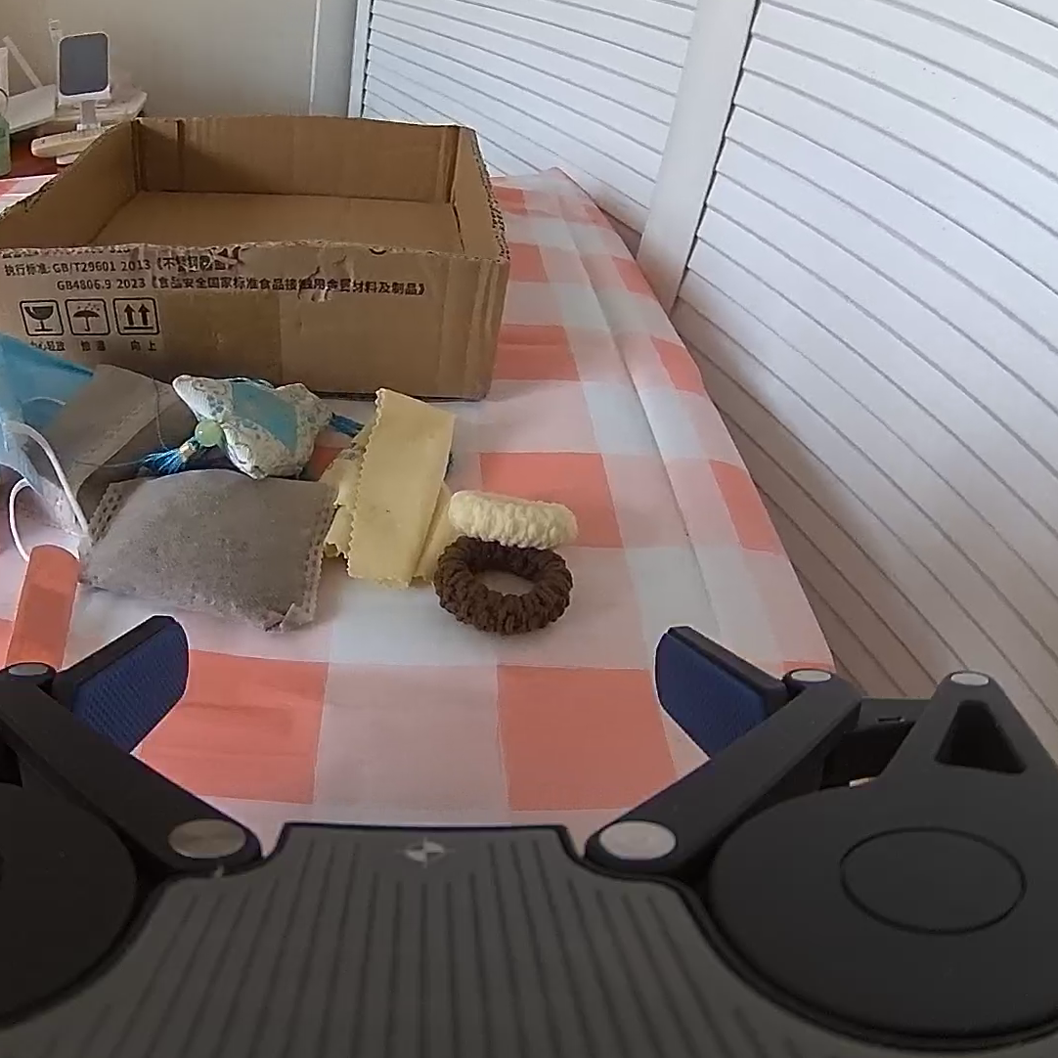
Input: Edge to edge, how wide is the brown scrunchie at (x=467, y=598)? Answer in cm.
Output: 4.8 centimetres
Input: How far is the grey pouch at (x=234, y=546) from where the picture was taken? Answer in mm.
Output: 249 millimetres
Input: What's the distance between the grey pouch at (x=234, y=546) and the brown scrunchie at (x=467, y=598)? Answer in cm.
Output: 8.3 centimetres
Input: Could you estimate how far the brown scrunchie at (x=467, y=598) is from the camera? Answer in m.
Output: 0.244 metres
